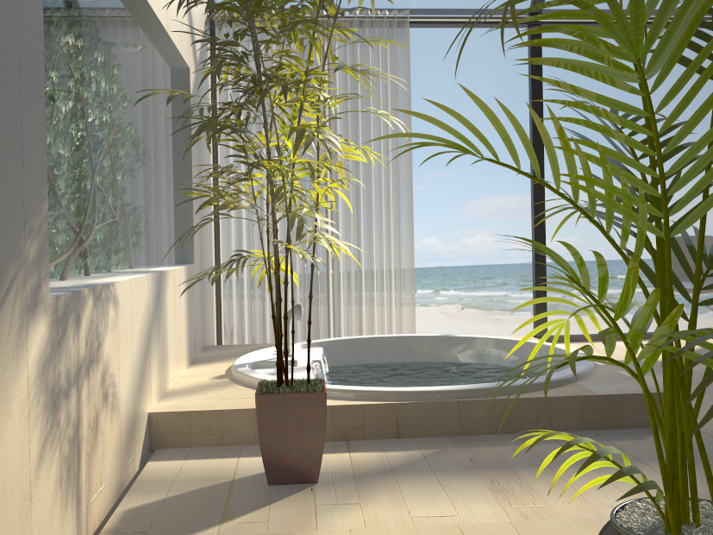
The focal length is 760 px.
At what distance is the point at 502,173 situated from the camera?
1513 centimetres

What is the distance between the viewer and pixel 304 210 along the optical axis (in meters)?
2.08

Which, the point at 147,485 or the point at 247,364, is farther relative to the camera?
the point at 247,364

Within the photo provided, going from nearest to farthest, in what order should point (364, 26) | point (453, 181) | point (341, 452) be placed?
point (341, 452) < point (364, 26) < point (453, 181)

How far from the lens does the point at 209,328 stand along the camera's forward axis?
4360 millimetres

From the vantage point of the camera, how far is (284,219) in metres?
4.66

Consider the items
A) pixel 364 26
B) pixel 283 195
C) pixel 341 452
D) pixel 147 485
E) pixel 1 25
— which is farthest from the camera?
pixel 364 26

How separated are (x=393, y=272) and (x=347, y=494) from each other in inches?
108

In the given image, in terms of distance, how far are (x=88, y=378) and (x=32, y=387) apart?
0.39 m

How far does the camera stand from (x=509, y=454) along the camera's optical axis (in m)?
2.44

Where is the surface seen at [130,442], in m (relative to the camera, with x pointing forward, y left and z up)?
(2.32, 0.68, -0.53)

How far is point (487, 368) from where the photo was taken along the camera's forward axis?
155 inches

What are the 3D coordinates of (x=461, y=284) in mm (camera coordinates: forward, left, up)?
(15258, -2103, -333)

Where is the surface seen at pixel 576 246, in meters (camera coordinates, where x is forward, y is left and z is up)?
(15.04, -4.34, 0.42)

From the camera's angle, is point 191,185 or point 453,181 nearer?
point 191,185

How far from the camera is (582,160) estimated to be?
3.64 ft

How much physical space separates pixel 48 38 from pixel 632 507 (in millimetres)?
1568

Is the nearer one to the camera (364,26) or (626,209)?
(626,209)

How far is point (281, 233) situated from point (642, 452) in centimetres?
277

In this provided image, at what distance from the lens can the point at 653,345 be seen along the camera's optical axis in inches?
41.0

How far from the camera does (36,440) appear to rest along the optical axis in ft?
4.93

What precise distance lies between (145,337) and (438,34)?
44.7 ft

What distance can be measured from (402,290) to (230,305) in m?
1.05
